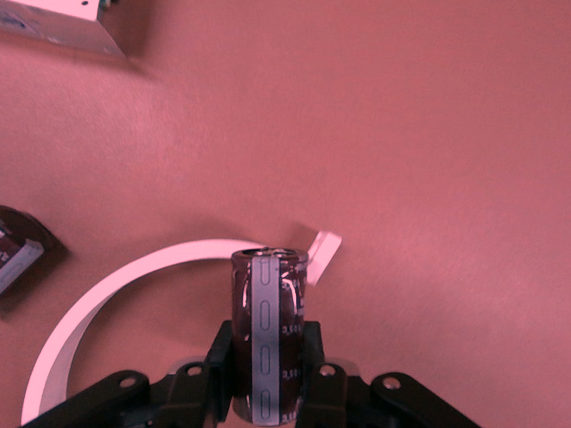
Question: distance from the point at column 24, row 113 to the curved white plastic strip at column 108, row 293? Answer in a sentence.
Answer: Going straight from the point at column 24, row 113 to the curved white plastic strip at column 108, row 293 covers 98mm.

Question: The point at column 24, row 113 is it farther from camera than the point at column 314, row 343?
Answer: yes

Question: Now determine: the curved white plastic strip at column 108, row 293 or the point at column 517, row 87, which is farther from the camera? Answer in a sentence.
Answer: Between the curved white plastic strip at column 108, row 293 and the point at column 517, row 87, the object deeper in the scene is the point at column 517, row 87.

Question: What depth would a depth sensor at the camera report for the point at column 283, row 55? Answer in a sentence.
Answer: In this image, the depth of the point at column 283, row 55 is roughly 193mm.

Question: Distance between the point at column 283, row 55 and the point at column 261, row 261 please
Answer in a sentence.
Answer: The actual distance between the point at column 283, row 55 and the point at column 261, row 261 is close to 118mm.

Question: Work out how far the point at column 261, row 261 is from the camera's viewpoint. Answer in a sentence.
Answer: The camera sees the point at column 261, row 261 at a depth of 130mm.

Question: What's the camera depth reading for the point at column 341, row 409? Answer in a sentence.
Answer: The range from the camera to the point at column 341, row 409 is 92mm.

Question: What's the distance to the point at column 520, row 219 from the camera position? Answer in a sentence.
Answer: The distance between the lens and the point at column 520, row 219 is 208mm.

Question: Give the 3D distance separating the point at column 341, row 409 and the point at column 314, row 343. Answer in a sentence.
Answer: The distance from the point at column 341, row 409 to the point at column 314, row 343 is 49mm.

